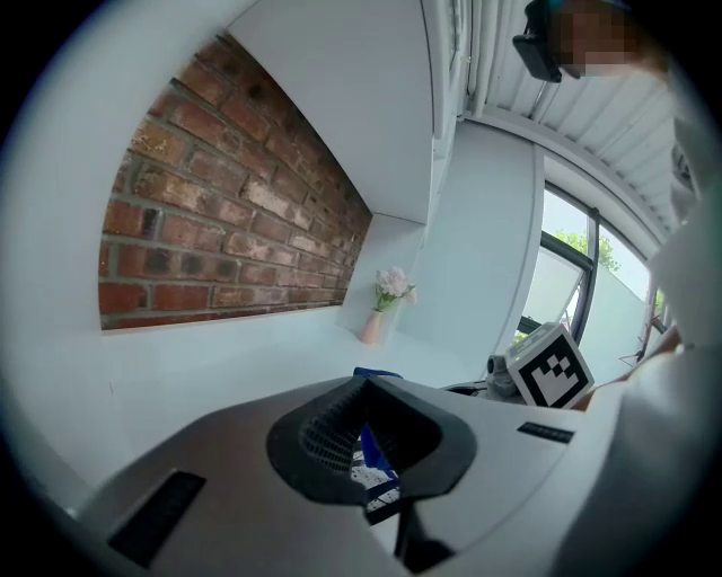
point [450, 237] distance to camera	1094 mm
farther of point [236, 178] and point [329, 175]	point [329, 175]
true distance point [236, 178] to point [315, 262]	368 mm
